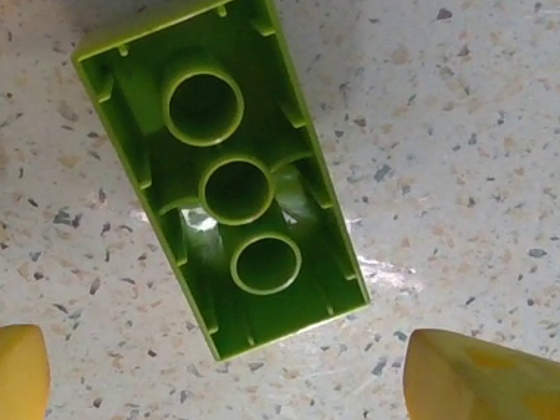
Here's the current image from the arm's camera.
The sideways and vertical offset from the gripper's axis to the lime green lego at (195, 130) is 0.01 m left and 0.03 m up.
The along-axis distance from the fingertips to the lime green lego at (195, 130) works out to 0.02 m.
